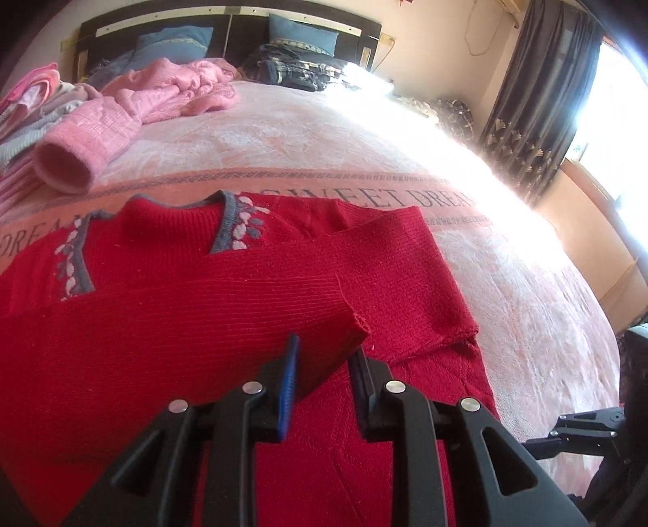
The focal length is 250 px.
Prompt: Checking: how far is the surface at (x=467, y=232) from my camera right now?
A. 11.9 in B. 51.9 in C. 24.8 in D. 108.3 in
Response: A

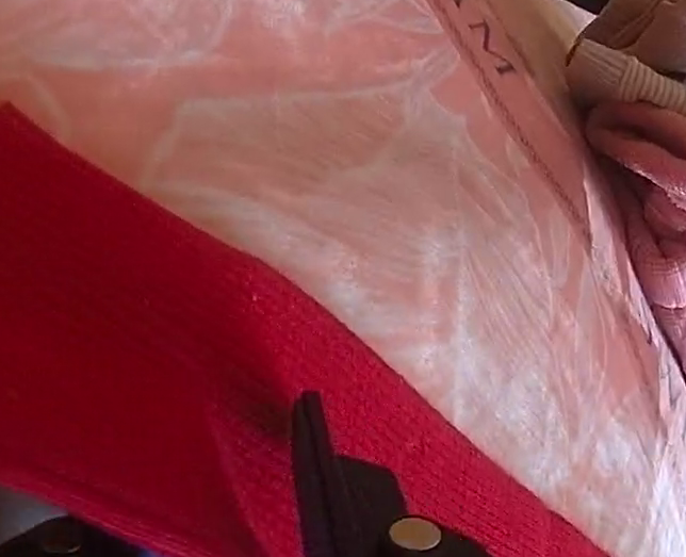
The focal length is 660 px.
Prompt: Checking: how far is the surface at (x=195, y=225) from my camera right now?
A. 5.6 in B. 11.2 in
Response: A

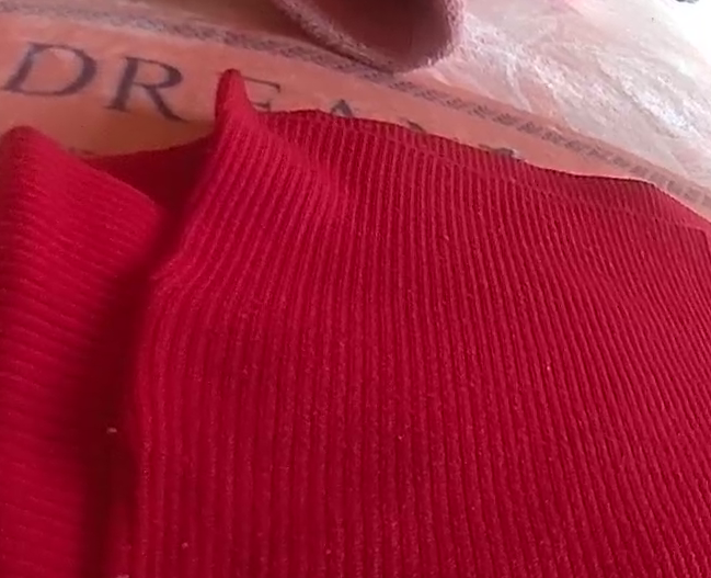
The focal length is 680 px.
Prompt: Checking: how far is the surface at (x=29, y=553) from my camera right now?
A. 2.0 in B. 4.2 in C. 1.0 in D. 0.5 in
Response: B

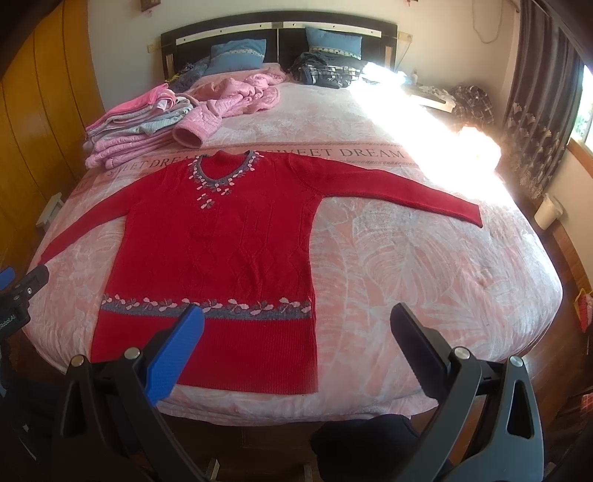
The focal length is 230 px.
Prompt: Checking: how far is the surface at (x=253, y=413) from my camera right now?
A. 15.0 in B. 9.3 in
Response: B

